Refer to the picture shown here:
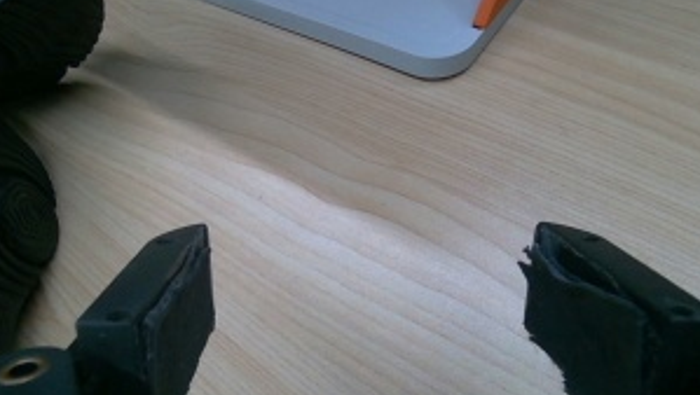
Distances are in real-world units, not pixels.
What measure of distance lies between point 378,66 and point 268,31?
7.1 centimetres

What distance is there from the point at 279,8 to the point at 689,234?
0.728 ft

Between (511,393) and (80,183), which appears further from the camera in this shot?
(80,183)

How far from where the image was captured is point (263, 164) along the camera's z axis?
23.6cm

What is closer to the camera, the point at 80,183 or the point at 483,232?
the point at 483,232

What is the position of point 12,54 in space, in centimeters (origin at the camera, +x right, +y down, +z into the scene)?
(-15.3, -6.5, 22.6)

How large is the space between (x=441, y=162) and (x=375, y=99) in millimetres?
50

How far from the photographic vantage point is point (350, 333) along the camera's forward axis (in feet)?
0.615

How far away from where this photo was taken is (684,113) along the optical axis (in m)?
0.232

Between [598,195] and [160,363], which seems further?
[598,195]

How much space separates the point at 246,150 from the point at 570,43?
0.170 metres

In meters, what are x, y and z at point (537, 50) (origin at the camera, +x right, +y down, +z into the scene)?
(0.094, -0.074, 0.262)

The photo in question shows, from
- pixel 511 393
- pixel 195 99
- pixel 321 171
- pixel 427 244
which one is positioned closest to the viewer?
pixel 511 393

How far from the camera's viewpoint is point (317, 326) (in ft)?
0.623

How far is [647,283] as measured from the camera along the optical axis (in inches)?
2.99

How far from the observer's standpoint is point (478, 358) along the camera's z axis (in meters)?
0.179

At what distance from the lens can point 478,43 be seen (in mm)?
254

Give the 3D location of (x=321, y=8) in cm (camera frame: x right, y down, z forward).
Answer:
(-1.5, -10.2, 27.9)

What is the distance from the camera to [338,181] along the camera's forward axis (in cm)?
22.7

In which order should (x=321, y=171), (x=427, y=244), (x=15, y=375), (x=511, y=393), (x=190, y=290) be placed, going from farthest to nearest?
(x=321, y=171) > (x=427, y=244) > (x=511, y=393) > (x=190, y=290) > (x=15, y=375)

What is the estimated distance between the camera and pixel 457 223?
0.210 m

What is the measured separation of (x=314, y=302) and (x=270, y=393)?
3.7cm

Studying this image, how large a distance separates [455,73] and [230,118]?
11.3 cm
